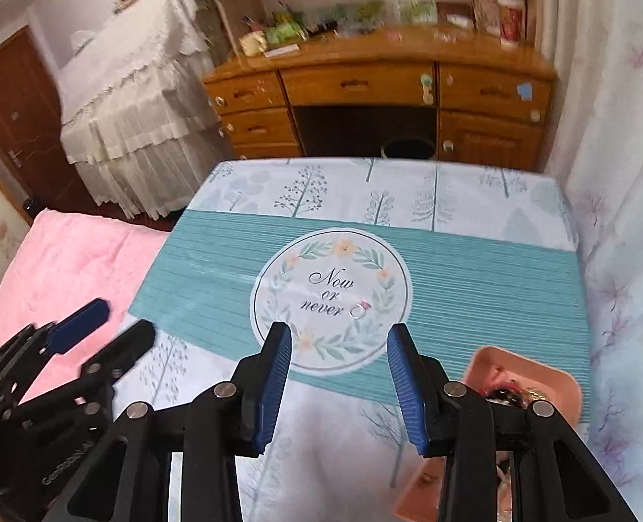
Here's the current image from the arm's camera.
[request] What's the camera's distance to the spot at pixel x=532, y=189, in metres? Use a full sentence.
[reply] The spot at pixel x=532, y=189 sits 0.387 metres from the camera.
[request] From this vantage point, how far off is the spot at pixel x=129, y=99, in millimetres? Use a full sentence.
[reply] The range from the camera to the spot at pixel x=129, y=99 is 1029 millimetres.
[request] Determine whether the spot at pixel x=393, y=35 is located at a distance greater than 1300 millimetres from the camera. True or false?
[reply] False
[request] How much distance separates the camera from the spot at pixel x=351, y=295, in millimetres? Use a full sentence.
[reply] The camera sees the spot at pixel x=351, y=295 at a depth of 360 millimetres.
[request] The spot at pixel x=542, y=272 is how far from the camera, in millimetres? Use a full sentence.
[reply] In this image, the depth of the spot at pixel x=542, y=272 is roughly 310 millimetres.
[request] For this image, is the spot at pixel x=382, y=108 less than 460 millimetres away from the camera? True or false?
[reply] False
